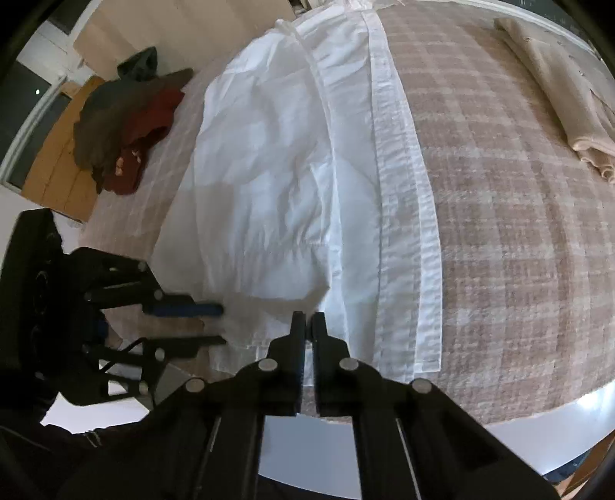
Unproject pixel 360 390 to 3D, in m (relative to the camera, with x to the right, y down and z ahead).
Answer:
(0.017, 0.044, 0.067)

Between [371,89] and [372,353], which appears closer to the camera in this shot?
[372,353]

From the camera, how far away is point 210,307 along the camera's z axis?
181mm

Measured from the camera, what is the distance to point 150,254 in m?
0.270

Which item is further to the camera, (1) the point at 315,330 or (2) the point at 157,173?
(2) the point at 157,173

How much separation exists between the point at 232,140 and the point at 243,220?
0.109m

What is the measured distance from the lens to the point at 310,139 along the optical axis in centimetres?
19.8

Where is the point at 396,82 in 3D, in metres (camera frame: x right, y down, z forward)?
(0.095, -0.185, 0.191)

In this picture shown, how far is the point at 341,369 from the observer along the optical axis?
0.256 ft

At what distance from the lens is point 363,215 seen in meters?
0.167

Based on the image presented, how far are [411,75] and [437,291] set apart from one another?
0.234 metres

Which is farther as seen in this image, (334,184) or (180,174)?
(180,174)

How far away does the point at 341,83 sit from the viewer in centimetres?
21.2

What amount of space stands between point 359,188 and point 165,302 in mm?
169

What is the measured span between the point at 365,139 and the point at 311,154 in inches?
1.93

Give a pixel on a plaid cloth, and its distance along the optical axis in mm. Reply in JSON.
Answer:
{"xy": [499, 192], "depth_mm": 132}

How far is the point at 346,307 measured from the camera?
0.156 m

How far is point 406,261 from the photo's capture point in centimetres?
14.8
